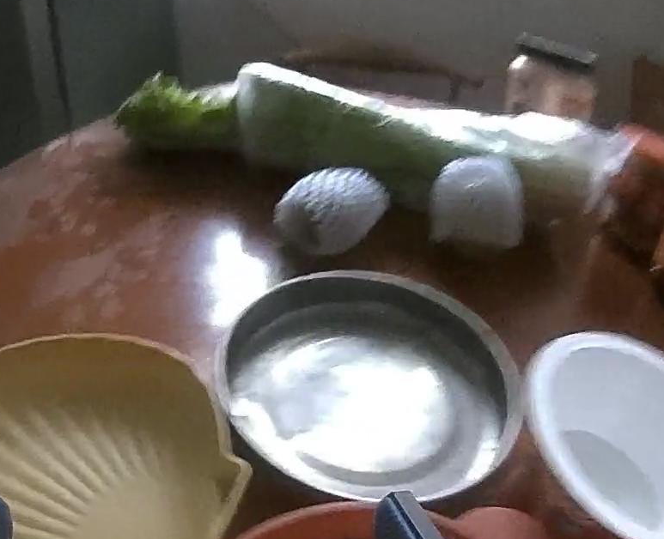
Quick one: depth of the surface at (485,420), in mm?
~238mm
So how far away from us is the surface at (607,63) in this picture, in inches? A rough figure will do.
~47in
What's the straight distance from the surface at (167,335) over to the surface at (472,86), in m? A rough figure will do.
~1.18m
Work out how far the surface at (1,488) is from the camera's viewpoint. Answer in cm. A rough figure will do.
~16cm
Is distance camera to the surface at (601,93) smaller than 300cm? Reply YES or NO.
YES
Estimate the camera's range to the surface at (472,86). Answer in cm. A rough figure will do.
~124cm
